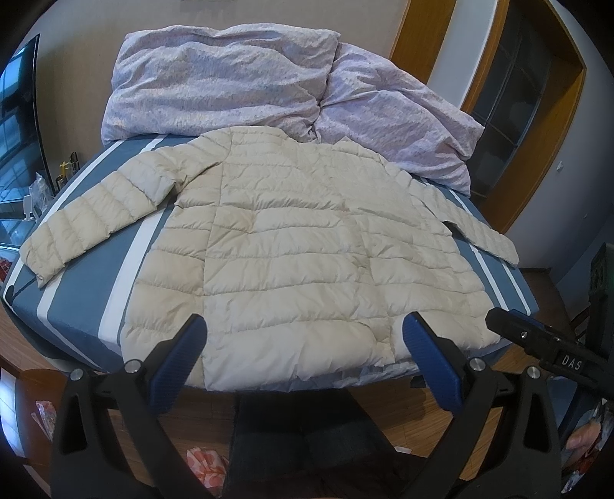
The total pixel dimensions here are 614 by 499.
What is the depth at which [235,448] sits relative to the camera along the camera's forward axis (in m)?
0.314

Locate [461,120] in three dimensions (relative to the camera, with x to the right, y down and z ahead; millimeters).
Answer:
(519, -437, 575)

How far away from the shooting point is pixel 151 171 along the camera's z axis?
316mm

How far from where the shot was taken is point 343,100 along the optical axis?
539 millimetres

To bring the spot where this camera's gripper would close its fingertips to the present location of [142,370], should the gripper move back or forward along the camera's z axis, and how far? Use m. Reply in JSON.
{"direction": "back", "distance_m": 0.072}

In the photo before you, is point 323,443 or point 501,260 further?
point 501,260

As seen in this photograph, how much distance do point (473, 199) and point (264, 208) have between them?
1.706 meters

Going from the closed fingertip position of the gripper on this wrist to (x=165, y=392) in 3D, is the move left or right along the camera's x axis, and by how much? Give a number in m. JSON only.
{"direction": "left", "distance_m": 0.049}

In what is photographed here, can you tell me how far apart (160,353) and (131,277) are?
0.228m

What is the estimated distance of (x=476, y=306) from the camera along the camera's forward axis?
31.3 cm

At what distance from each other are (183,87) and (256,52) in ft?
0.675

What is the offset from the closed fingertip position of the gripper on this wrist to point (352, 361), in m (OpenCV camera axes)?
(0.044, 0.070, 0.074)

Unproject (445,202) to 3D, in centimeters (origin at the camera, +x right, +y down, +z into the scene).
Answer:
(36.5, -12.6, 53.2)

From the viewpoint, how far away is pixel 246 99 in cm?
49.7

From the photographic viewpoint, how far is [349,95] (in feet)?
1.707

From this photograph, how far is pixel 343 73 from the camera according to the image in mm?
498

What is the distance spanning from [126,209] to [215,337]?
0.826 ft

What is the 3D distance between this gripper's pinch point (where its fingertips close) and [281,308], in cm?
10.4

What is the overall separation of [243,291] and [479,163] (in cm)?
163.1

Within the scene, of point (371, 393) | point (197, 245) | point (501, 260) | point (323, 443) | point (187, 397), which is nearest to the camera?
point (197, 245)

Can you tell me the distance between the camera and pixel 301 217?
33.1 centimetres

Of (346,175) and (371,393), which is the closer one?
(346,175)

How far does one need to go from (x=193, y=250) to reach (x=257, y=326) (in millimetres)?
122

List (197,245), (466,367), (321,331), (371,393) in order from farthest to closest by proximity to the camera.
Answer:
(371,393) > (197,245) > (321,331) > (466,367)

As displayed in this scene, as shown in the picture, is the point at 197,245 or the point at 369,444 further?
the point at 369,444

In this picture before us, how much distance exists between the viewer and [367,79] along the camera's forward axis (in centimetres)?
49.6

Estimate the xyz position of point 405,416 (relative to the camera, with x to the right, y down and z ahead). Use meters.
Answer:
(0.422, 0.703, 0.759)
